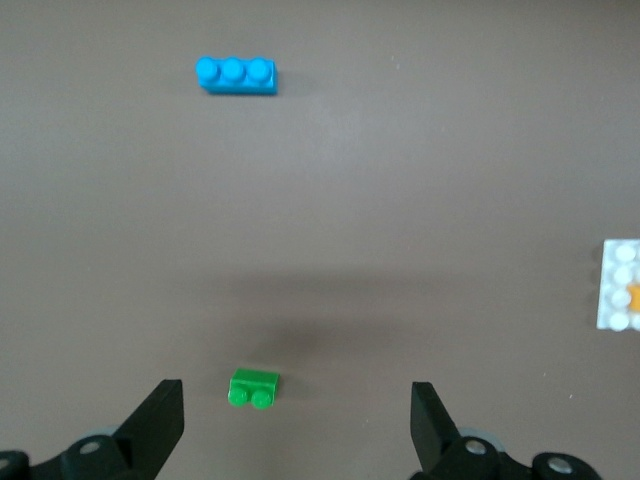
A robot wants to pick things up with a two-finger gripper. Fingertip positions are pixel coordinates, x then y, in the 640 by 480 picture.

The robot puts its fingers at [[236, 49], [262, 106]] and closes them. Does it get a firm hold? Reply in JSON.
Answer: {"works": true}

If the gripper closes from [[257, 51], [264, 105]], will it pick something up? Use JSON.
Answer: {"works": true}

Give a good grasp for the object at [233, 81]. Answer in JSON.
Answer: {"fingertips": [[240, 55], [240, 98]]}

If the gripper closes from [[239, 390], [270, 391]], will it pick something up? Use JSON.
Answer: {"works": false, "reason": "too_narrow"}

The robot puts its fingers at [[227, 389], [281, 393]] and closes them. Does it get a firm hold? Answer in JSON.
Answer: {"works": true}

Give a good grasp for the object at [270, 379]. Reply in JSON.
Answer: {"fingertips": [[250, 406], [259, 366]]}

